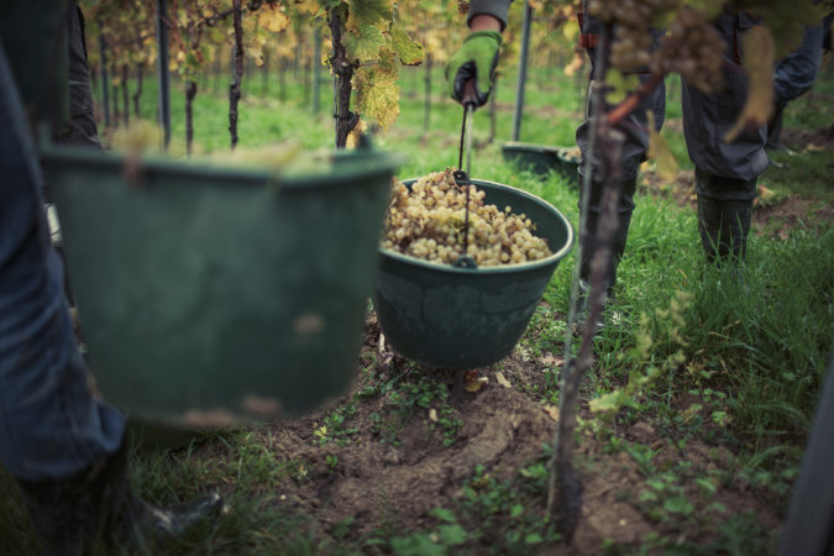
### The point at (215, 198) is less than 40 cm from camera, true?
Nope

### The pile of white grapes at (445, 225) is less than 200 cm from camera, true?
Yep

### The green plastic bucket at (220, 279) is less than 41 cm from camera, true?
Nope

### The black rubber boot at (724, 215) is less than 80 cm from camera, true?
Nope

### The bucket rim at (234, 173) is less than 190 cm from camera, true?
Yep

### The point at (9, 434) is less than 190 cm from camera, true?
Yep

